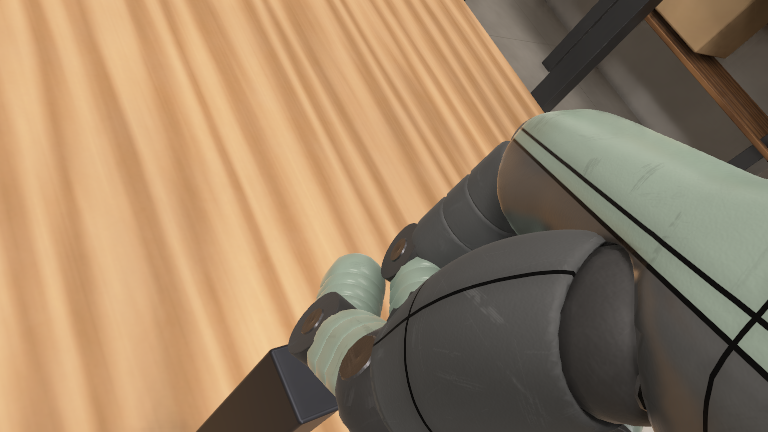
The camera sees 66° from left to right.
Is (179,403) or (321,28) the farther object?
(321,28)

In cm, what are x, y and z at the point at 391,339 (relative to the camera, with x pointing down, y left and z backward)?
(2.4, -0.1, -11.6)

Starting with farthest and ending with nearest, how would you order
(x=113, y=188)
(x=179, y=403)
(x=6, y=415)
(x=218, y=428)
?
(x=113, y=188)
(x=179, y=403)
(x=6, y=415)
(x=218, y=428)

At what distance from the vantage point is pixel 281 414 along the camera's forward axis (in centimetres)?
24.6

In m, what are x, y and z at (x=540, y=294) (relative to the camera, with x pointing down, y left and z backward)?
(0.012, -0.024, -0.091)

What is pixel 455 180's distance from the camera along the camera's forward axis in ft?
2.561

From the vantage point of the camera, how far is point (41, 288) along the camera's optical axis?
428mm

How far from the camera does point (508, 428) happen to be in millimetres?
99

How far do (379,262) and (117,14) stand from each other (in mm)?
387

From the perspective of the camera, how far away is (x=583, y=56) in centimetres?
255.1

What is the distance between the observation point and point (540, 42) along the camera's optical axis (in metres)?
3.354

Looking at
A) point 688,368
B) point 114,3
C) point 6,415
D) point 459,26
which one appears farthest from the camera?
point 459,26

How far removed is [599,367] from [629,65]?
12.360 ft

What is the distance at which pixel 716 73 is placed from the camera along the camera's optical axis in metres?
2.731

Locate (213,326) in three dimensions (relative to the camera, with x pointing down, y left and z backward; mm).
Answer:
(90, 139, -481)

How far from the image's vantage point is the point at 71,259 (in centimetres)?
45.2

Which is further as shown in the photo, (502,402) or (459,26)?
(459,26)

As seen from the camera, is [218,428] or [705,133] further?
[705,133]

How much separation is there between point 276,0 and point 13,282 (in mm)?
531

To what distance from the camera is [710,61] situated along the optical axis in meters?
2.808

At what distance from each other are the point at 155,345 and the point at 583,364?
1.378ft

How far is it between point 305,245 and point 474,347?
493 mm
